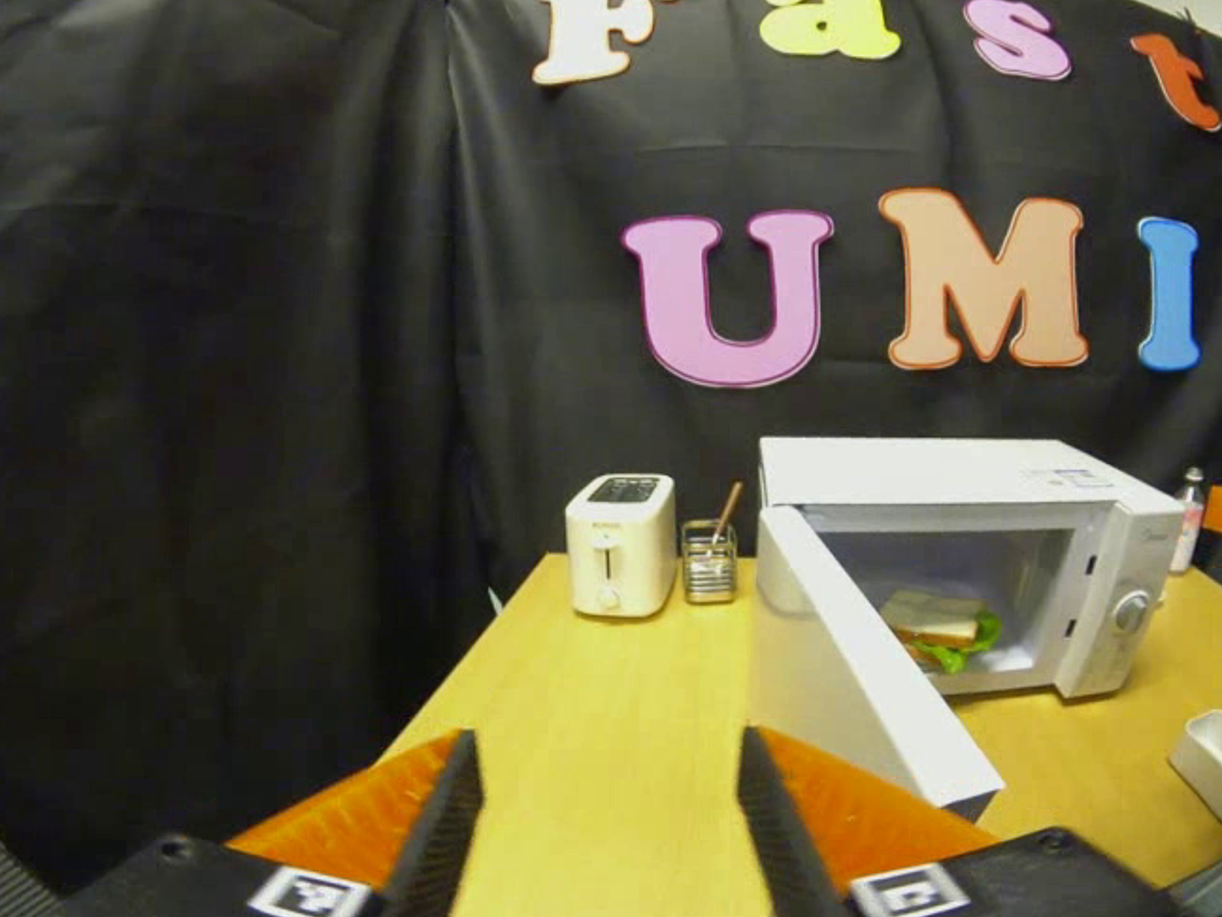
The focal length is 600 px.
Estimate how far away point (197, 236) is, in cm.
45.1
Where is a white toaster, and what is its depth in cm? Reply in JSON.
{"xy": [621, 512], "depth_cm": 72.1}
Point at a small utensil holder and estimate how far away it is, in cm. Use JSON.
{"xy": [706, 540], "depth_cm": 82.5}
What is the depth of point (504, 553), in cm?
104.8
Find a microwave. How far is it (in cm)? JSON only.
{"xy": [1015, 525], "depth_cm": 43.0}
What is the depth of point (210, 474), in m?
0.50
